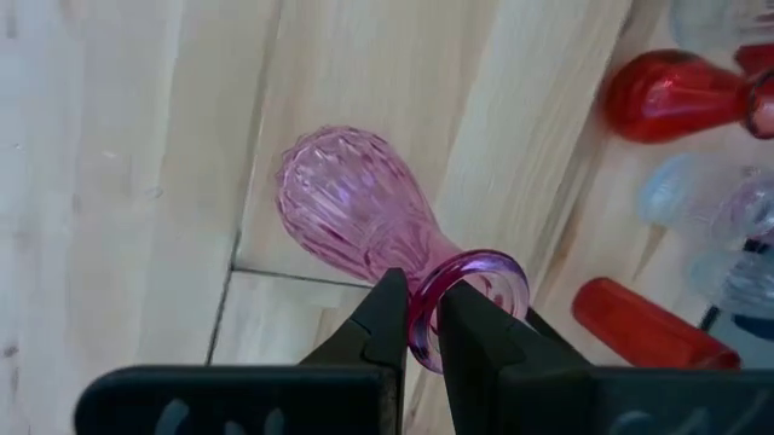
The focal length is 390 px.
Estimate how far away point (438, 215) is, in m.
0.251
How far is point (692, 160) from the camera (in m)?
0.352
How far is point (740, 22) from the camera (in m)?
0.317
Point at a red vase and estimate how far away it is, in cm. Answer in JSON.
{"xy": [675, 97], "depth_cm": 26.0}
